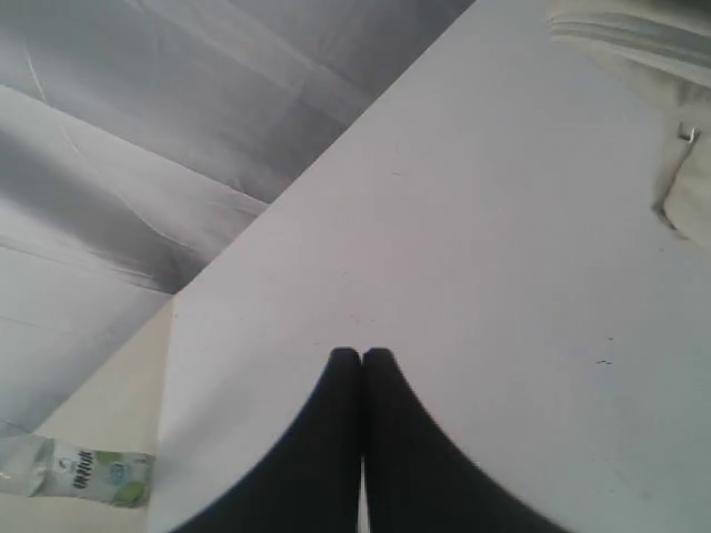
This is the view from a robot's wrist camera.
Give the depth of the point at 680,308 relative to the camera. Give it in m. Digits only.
0.337
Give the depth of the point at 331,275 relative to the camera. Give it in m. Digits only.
0.627
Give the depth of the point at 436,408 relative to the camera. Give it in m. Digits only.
0.439
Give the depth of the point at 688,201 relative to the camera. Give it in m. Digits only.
0.328
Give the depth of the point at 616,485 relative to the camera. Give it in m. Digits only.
0.323
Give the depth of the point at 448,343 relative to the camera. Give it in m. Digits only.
0.458
